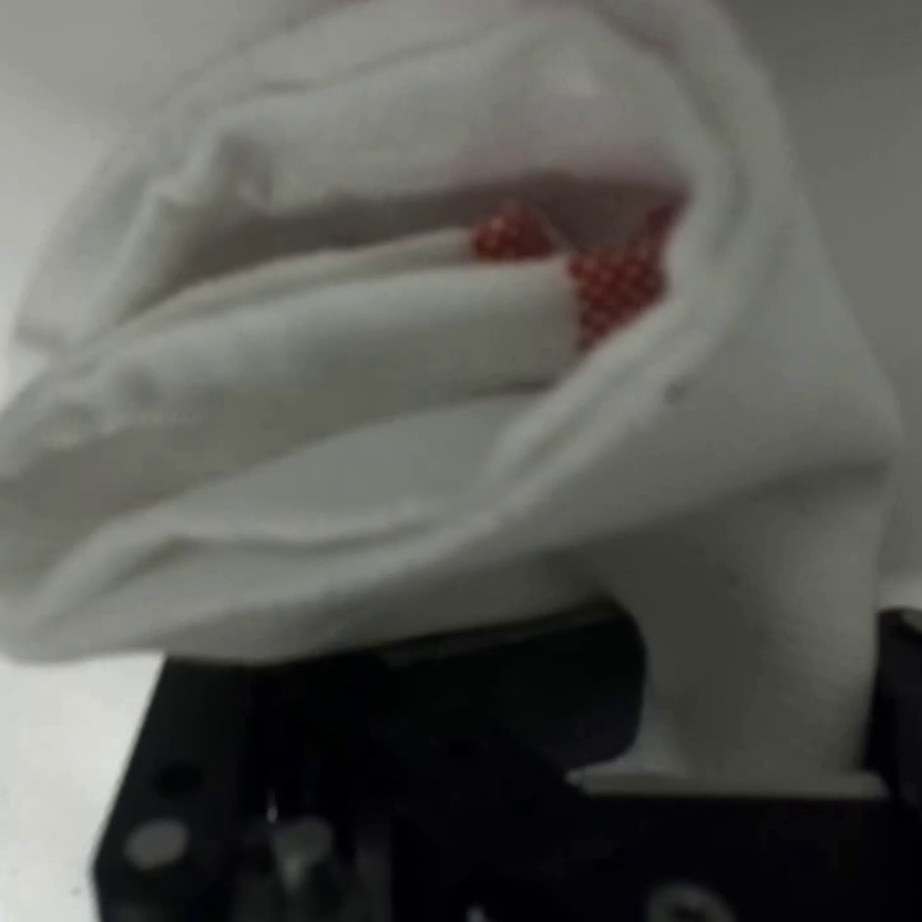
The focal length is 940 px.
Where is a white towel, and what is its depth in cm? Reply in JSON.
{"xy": [318, 459], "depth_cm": 13.5}
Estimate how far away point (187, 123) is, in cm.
13.4
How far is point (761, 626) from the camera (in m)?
0.13
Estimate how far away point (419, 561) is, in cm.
12.9
